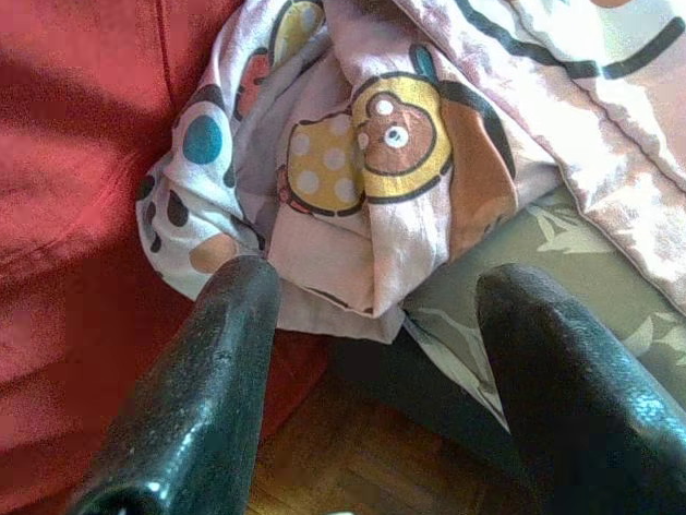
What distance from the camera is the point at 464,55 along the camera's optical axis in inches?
10.22

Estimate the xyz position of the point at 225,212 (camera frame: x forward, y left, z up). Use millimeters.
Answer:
(283, 76, 29)

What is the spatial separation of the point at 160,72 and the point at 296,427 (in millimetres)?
511

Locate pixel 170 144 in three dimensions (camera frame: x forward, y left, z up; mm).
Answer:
(298, 117, 76)

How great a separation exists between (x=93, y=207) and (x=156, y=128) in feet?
0.215

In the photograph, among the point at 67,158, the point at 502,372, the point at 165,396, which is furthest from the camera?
the point at 67,158

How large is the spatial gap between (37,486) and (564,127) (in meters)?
0.451

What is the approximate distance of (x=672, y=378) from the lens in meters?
0.282

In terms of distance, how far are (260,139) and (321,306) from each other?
0.454 ft

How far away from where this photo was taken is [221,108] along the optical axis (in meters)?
0.267

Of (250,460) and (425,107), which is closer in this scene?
(250,460)

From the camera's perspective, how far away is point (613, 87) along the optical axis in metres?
0.273

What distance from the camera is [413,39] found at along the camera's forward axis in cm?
26.7

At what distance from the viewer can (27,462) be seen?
319mm

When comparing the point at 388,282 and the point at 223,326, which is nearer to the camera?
the point at 223,326

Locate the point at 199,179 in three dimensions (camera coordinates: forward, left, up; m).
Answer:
(0.268, 0.088, 0.047)

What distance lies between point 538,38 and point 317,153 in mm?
152

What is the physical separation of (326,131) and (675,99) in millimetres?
222

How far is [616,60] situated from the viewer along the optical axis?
0.905ft

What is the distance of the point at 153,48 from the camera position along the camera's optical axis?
246 millimetres

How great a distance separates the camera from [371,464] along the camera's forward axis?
60.3 centimetres

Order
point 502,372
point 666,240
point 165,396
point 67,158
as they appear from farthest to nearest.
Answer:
point 666,240 > point 67,158 > point 502,372 > point 165,396

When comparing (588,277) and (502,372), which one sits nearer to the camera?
(502,372)
